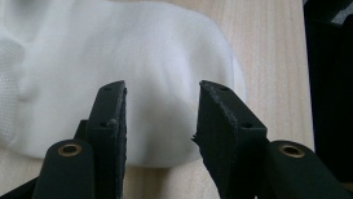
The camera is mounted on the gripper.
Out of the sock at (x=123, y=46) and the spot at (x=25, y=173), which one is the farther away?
sock at (x=123, y=46)
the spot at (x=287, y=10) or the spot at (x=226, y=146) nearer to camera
spot at (x=226, y=146)
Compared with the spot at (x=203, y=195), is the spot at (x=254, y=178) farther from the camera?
no
